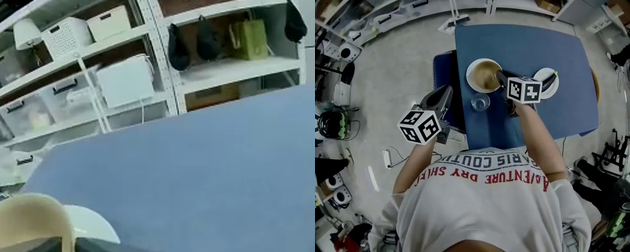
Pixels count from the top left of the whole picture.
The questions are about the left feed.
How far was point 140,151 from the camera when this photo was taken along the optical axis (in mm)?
274

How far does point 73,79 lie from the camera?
1010 mm

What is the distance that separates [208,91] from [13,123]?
1676mm

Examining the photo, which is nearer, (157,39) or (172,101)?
(157,39)

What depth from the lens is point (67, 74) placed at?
5.170 ft

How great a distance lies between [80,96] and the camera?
1.091 meters

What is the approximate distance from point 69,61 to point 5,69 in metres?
0.518

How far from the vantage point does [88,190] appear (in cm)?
21.2

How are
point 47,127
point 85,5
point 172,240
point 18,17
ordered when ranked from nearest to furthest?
point 172,240
point 18,17
point 47,127
point 85,5

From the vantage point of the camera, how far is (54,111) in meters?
1.092

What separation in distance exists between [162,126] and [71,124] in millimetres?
1020

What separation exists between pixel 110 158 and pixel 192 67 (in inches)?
57.64

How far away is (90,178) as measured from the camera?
234mm

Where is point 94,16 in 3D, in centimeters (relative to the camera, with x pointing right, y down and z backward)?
(-48.3, -100.4, -149.3)

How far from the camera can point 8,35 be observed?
3.374 ft

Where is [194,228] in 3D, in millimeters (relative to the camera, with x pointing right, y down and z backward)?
(36, 83, -151)

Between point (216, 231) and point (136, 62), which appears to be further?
point (136, 62)
